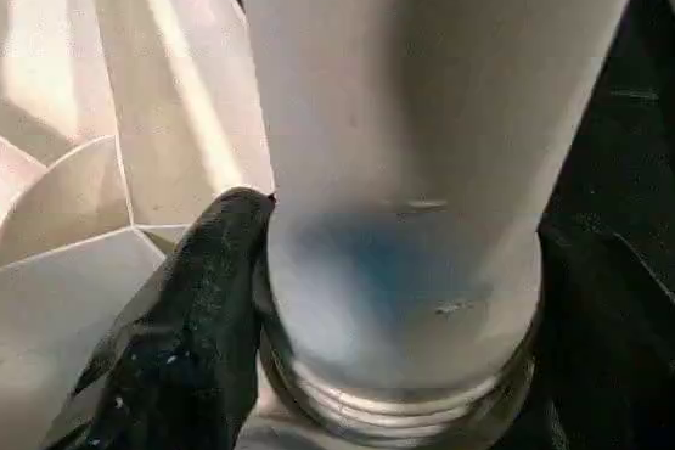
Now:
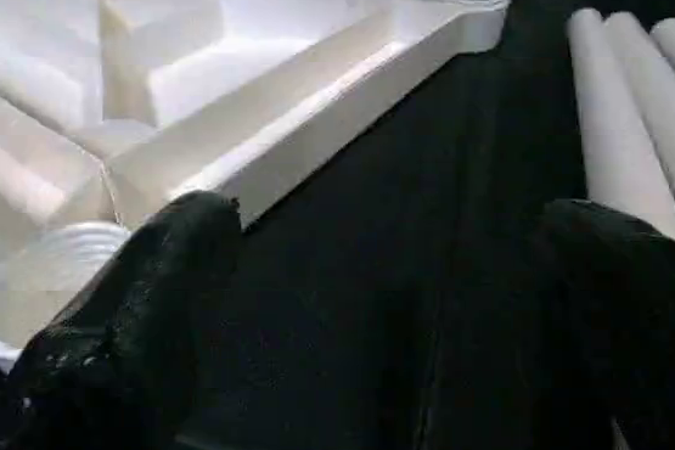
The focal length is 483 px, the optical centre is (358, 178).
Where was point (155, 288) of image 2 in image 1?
on the gripper
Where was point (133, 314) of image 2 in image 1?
on the gripper
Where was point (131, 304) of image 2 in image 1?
on the gripper
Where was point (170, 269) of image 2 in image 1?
on the gripper
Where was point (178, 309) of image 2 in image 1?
on the gripper
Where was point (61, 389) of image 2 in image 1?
on the gripper
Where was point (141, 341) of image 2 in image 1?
on the gripper
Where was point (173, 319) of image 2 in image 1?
on the gripper
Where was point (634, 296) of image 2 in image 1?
on the gripper
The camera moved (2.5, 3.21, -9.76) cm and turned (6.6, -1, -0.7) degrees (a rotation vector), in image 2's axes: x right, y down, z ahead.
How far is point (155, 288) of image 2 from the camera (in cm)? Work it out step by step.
In image 1: it moves with the camera, so can't triangulate
Estimated depth ≈ 6.6 cm
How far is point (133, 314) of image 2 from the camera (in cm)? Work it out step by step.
In image 1: it moves with the camera, so can't triangulate
Estimated depth ≈ 6.0 cm
